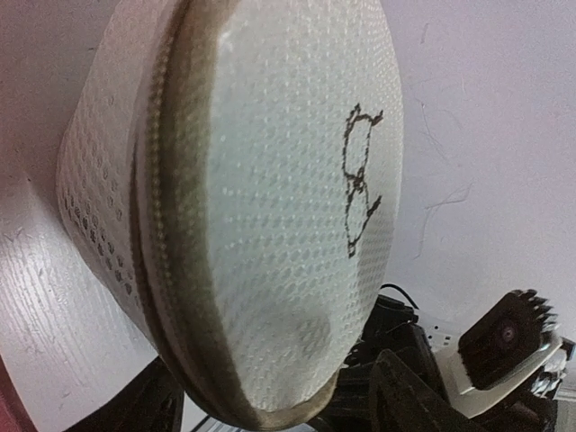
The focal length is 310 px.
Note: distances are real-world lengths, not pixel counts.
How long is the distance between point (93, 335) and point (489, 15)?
696 mm

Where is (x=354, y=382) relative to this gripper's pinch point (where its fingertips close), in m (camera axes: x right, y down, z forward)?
(0.036, 0.030, 0.036)

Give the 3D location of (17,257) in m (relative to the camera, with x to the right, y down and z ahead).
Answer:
(-0.130, 0.023, 0.112)

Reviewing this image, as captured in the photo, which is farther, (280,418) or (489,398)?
(489,398)

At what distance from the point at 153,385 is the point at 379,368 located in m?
0.063

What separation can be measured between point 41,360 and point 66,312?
34mm

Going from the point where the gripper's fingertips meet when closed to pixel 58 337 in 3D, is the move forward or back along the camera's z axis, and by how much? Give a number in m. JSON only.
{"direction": "forward", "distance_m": 0.041}

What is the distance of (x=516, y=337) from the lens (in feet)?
0.352

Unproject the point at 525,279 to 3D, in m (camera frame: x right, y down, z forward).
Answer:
(0.527, 0.147, 0.505)

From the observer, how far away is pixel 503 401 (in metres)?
0.152

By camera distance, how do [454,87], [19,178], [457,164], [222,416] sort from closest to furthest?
1. [222,416]
2. [19,178]
3. [454,87]
4. [457,164]

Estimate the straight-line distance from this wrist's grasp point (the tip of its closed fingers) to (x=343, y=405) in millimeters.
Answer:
57

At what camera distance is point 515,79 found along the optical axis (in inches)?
16.03

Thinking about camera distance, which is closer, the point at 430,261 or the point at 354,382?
the point at 354,382

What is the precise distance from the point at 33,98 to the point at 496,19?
64.8 cm

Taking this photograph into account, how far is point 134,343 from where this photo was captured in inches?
7.32

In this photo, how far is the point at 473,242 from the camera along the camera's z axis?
0.545 metres

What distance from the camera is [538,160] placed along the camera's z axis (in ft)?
1.408

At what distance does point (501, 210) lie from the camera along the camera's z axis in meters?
0.497

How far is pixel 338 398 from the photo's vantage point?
0.124 m

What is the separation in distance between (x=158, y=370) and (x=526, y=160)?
633mm

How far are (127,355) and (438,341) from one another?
1.455 ft

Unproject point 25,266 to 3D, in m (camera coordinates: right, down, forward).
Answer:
(-0.128, 0.028, 0.116)

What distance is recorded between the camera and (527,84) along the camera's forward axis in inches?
15.62

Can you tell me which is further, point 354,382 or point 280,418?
point 354,382

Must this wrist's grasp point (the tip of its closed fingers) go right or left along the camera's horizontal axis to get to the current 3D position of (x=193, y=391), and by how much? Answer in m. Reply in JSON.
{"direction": "left", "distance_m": 0.018}

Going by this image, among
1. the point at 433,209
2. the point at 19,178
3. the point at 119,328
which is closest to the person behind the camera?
the point at 19,178
